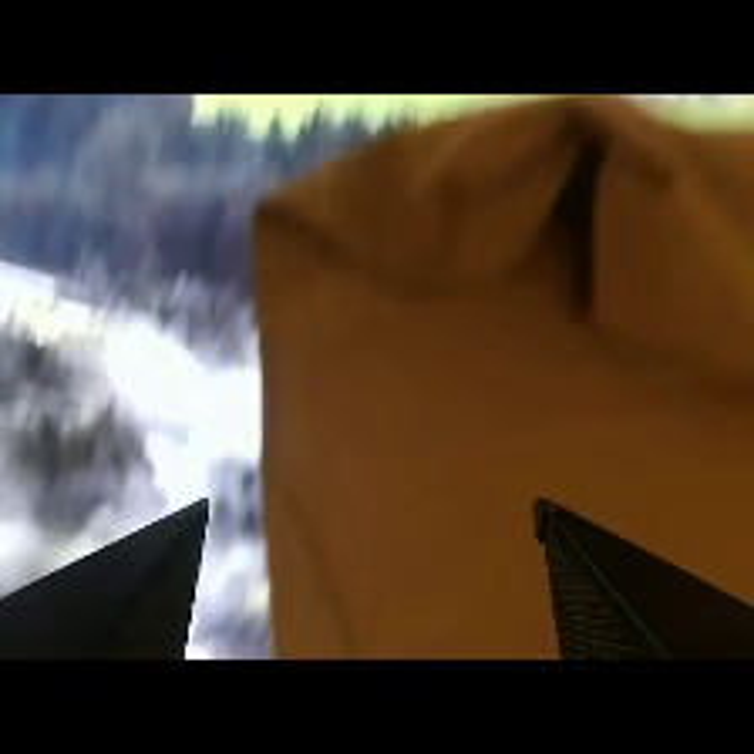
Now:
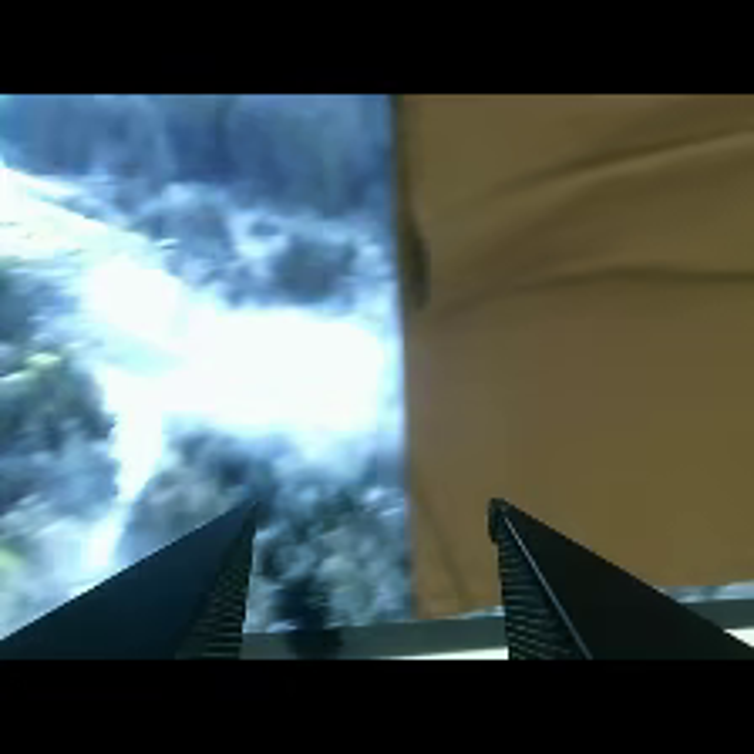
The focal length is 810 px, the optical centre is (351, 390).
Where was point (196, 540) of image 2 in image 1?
on the gripper
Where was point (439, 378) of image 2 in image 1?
[317, 604]
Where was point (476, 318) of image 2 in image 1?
[367, 532]
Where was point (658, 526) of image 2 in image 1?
out of view
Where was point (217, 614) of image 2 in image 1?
on the gripper
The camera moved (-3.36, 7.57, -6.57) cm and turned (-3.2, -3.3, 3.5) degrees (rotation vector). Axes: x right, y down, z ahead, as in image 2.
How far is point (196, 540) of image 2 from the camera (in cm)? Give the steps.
Match in image 1: it moves with the camera, so can't triangulate
Depth by eye: about 13.7 cm
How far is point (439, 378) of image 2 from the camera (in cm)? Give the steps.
Match in image 1: (317, 604)
Lens distortion: small
Without the rotation = (317, 604) rotated by (3.2, 3.3, -3.5) degrees = (375, 556)
Parallax in y = 556 - 378 = 178 px
Pixels from centre = 556 - 390 = 166 px
Depth = (focal length * move down - pixels from centre * move ahead) / parallax = (810 * 7.57 - 166 * (-6.57)) / 178 = (6131.7 - (-1090.62)) / 178 = 7222.32 / 178 = 40.6 cm
